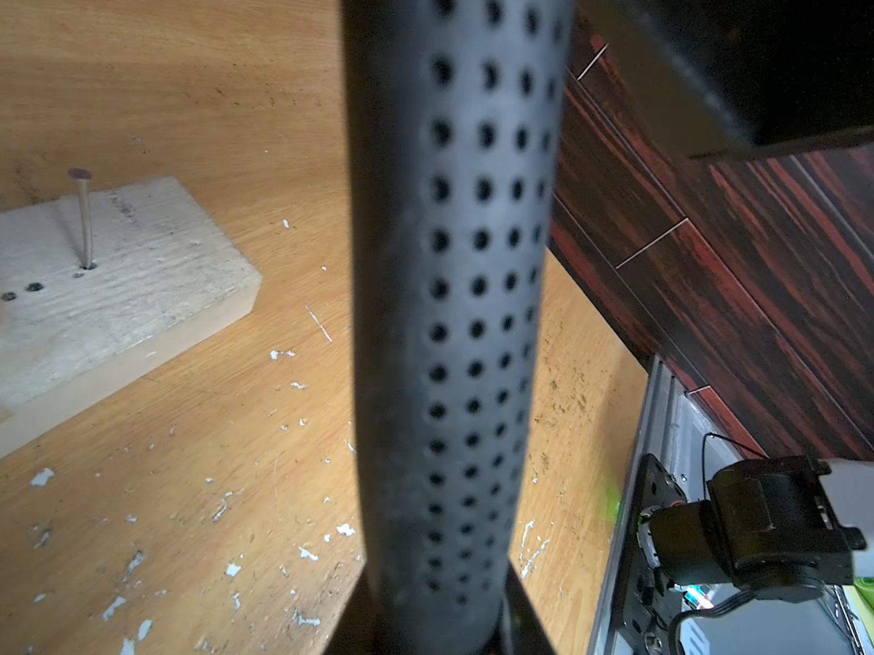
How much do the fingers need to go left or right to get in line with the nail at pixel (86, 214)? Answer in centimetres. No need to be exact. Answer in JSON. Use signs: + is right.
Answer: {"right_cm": -15}
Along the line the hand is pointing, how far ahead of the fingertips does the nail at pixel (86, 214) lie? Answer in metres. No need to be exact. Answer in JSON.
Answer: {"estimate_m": 0.11}
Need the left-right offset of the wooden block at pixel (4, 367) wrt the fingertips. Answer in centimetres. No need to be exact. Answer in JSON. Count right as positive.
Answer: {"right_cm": -16}
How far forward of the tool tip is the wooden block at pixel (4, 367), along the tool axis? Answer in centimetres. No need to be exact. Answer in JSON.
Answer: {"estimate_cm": 6}
